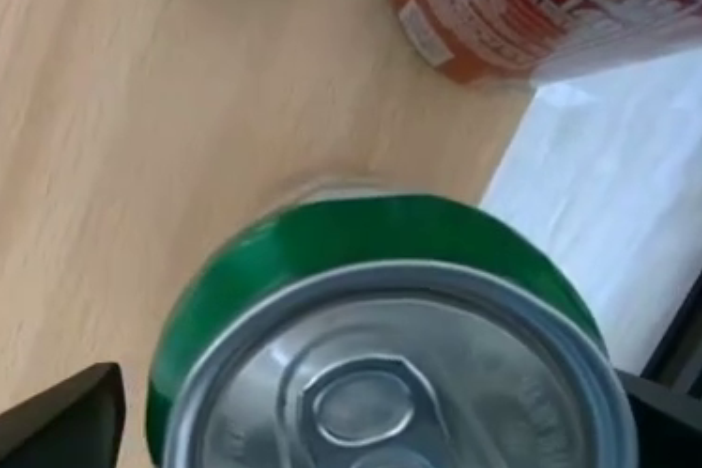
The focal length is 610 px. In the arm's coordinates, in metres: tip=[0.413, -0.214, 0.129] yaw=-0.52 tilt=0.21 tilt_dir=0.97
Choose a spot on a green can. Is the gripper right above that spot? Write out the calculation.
Green can: at (395, 452)
Going straight down, the gripper lands at: (336, 400)
Error right in the picture ≈ 0.004 m
Error up in the picture ≈ 0.003 m
Picture right, in the arm's axes = (cos(yaw), sin(yaw)) = (cos(-0.52), sin(-0.52)) = (0.868, -0.497)
Picture up, in the arm's axes = (-sin(yaw), cos(yaw)) = (0.497, 0.868)
Move = error right × picture right + error up × picture up = 0.004 × (0.868, -0.497) + 0.003 × (0.497, 0.868) = (0.005, 0.001) m
Target = tip + move = (0.413, -0.214) + (0.005, 0.001) = (0.418, -0.213) m
Distance to move = √(0.005² + 0.001²) = 0.005 m
Lined up (within 0.02 m)? 0.005 < 0.02, so yes
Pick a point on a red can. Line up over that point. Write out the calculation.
Red can: at (539, 19)
Going straight down, the gripper lands at: (336, 400)
Error right in the picture ≈ 0.036 m
Error up in the picture ≈ 0.067 m
Picture right, in the arm's axes = (cos(yaw), sin(yaw)) = (cos(-0.52), sin(-0.52)) = (0.868, -0.497)
Picture up, in the arm's axes = (-sin(yaw), cos(yaw)) = (0.497, 0.868)
Move = error right × picture right + error up × picture up = 0.036 × (0.868, -0.497) + 0.067 × (0.497, 0.868) = (0.065, 0.040) m
Target = tip + move = (0.413, -0.214) + (0.065, 0.040) = (0.478, -0.174) m
Distance to move = √(0.065² + 0.040²) = 0.076 m
Lined up before moving (within 0.02 m)? 0.076 ≥ 0.02, so no
